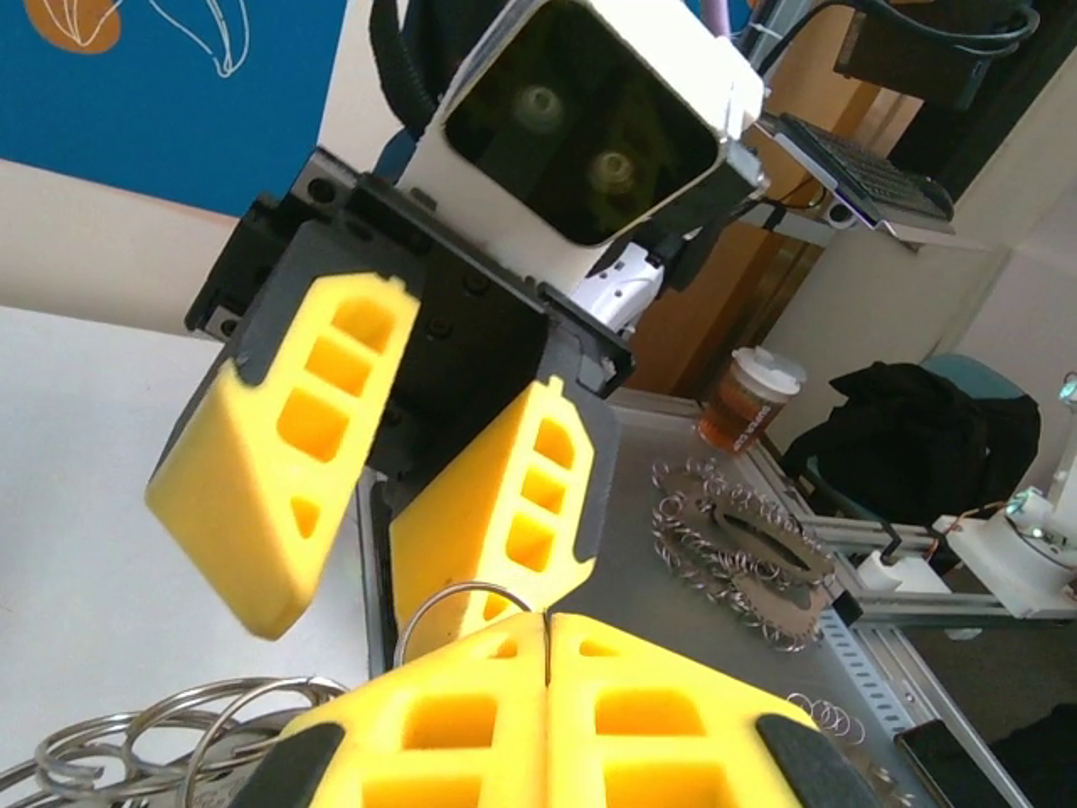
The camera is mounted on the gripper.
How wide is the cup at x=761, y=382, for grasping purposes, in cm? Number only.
8.1
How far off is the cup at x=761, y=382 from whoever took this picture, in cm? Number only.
82.8
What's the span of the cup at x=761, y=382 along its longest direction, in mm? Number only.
140
